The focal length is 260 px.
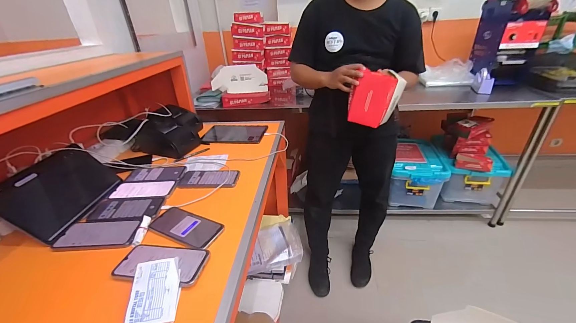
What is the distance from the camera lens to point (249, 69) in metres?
1.45

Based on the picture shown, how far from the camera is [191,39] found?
5.750ft

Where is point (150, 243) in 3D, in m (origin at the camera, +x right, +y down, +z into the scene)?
(-0.294, 0.176, 0.545)

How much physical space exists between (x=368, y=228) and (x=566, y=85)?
1.31 m

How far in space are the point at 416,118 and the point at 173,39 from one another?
68.42 inches

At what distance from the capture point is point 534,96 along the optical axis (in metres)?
1.45

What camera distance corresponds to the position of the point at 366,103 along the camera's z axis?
3.015ft

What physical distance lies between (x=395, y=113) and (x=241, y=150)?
2.355ft

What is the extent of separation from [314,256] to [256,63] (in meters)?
1.15

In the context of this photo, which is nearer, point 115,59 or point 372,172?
point 115,59

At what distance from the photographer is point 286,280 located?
114.2 cm

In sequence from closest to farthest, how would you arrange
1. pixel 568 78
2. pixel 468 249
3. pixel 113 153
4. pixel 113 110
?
pixel 113 153, pixel 113 110, pixel 568 78, pixel 468 249

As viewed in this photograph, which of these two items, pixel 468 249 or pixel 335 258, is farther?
pixel 468 249

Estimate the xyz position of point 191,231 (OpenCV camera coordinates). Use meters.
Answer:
(-0.215, 0.156, 0.567)

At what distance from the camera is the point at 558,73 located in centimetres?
141.0

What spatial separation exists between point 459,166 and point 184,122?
1.52 metres

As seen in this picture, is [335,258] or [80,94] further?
[335,258]

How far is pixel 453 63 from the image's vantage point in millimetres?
1598

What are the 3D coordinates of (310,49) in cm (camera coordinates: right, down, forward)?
(9.8, -48.2, 109.6)

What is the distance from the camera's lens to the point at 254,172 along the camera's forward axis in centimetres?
77.2

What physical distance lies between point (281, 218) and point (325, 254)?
1.135 ft

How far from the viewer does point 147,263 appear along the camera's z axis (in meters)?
0.46

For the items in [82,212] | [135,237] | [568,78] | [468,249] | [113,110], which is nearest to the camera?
[135,237]
